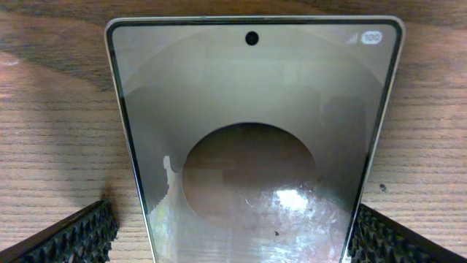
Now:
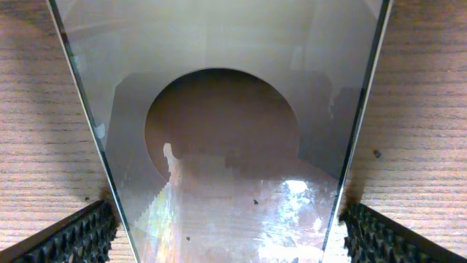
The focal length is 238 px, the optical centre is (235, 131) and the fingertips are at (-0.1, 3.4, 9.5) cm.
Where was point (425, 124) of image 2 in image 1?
[424, 163]
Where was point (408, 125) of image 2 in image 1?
[409, 163]
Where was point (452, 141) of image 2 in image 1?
[447, 177]
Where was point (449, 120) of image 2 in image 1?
[445, 159]
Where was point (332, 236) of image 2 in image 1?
[343, 261]
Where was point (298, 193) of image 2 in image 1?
[315, 225]
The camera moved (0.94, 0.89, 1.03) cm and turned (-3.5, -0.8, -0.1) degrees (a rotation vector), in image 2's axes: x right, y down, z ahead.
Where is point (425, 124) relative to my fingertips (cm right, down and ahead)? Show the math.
Same point in image 1: (424, 163)
Lens distortion: small
Without the rotation = (424, 163) rotated by (3.5, 0.8, 0.1) degrees = (428, 149)
Shift in y = 149 - 124 = 25 px
Pixels from centre = 149 - 131 = 18 px
Depth = (focal length · move down - pixels from centre · move ahead) / shift = (238 · 0.89 - 18 · 1.03) / 25 = (211.82 - 18.54) / 25 = 193.28 / 25 = 7.7 cm
Right of the camera = (x - centre x) · depth / focal length = (425 - 235) · 7.7 / 238 = 6.1 cm
Down from the camera = (y - centre y) · depth / focal length = (124 - 131) · 7.7 / 238 = -0.2 cm
Offset = (right, down, depth) - fingertips = (6.1, -0.2, 7.7) - (-0.1, 3.4, 9.5) = (6.2, -3.6, -1.8) cm
Would closing now pinch that exact spot? no
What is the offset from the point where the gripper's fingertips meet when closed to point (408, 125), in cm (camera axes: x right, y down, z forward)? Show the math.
Same point in image 1: (409, 163)
Lens distortion: small
Without the rotation = (409, 163) rotated by (3.5, 0.8, 0.1) degrees = (413, 149)
Shift in y = 149 - 125 = 24 px
Pixels from centre = 149 - 131 = 18 px
Depth = (focal length · move down - pixels from centre · move ahead) / shift = (238 · 0.89 - 18 · 1.03) / 24 = (211.82 - 18.54) / 24 = 193.28 / 24 = 8.1 cm
Right of the camera = (x - centre x) · depth / focal length = (408 - 235) · 8.1 / 238 = 5.9 cm
Down from the camera = (y - centre y) · depth / focal length = (125 - 131) · 8.1 / 238 = -0.2 cm
Offset = (right, down, depth) - fingertips = (5.9, -0.2, 8.1) - (-0.1, 3.4, 9.5) = (6.0, -3.6, -1.4) cm
Would closing now pinch that exact spot? no
